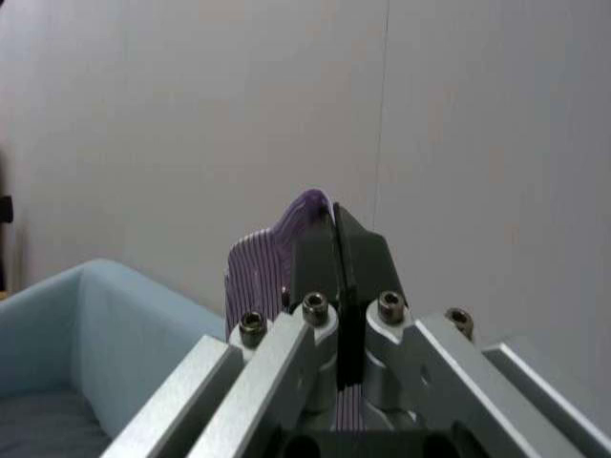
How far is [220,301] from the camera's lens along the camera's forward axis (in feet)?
2.824

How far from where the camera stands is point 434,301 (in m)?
0.539

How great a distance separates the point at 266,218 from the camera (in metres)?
0.765
